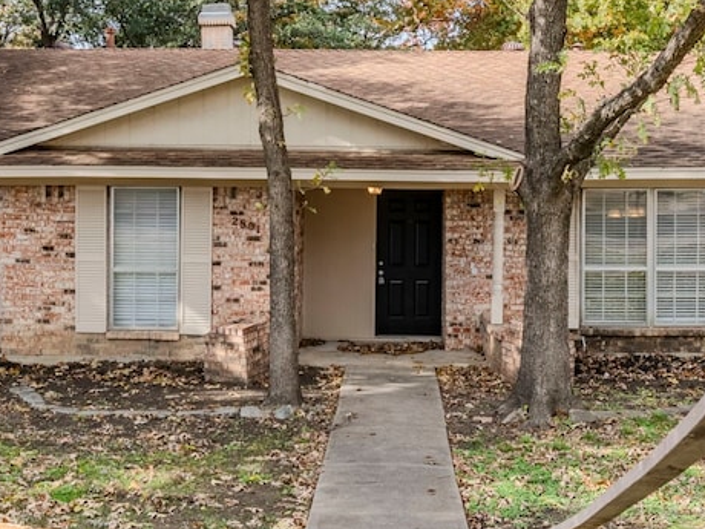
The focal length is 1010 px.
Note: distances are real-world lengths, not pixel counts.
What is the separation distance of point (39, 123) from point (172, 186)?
3.28 meters

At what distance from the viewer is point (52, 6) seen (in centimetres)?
2552

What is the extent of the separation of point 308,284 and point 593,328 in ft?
14.3

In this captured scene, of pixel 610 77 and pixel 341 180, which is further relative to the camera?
pixel 610 77

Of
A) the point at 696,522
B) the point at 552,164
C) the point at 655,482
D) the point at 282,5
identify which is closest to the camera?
the point at 655,482

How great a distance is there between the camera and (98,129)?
13312mm

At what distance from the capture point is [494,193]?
13295mm

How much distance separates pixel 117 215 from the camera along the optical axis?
13.2 m

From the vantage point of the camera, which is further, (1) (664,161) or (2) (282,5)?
(2) (282,5)

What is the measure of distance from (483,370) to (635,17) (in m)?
11.1

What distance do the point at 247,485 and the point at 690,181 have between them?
821 centimetres

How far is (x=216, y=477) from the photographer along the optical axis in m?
7.95

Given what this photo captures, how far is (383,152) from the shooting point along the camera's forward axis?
1323 cm

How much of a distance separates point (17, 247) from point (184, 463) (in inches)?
236

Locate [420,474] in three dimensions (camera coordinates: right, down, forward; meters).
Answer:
(0.54, 1.65, 8.04)

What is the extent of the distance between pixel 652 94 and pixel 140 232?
6980 millimetres

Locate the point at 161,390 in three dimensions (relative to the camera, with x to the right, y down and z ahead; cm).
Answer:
(-217, 142, 1151)

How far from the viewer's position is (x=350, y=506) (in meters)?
7.17

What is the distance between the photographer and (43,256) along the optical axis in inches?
520

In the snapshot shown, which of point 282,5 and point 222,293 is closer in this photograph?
point 222,293

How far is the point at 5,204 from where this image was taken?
1317 centimetres

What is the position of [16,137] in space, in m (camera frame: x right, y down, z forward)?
(-4.32, -1.64, 12.83)

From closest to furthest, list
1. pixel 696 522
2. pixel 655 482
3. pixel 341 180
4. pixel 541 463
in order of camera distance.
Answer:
pixel 655 482 < pixel 696 522 < pixel 541 463 < pixel 341 180
